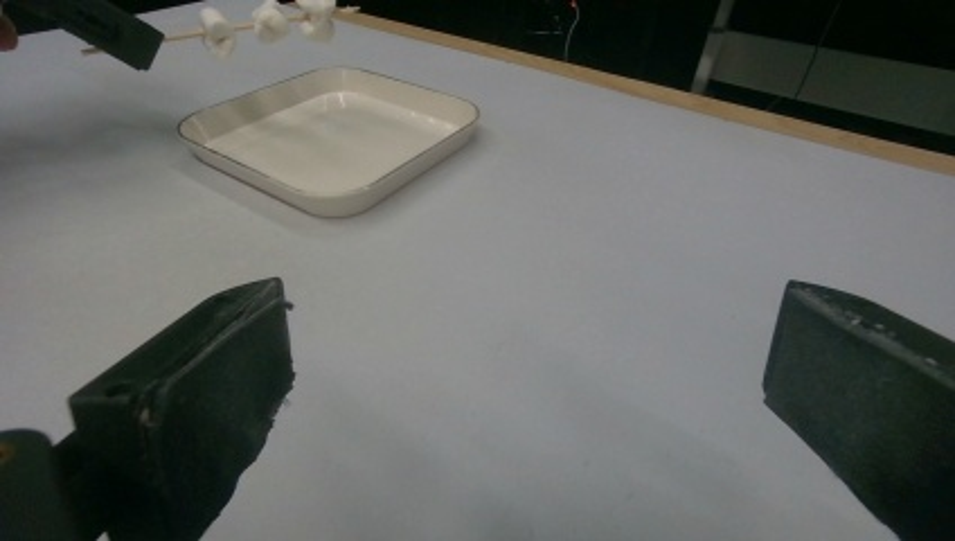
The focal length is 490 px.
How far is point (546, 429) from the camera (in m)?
0.174
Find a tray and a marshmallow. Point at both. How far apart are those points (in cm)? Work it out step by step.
Tray: at (338, 131), depth ≈ 33.5 cm
Marshmallow: at (217, 28), depth ≈ 26.6 cm
Gap in the image plane ≈ 6.1 cm
Depth gap = 33.5 − 26.6 = 6.9 cm
Distance = √(gap in the image plane² + depth gap²) = √(6.1² + 6.9²) = 9.2 cm
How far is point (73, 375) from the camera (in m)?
0.184
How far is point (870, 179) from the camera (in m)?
0.316
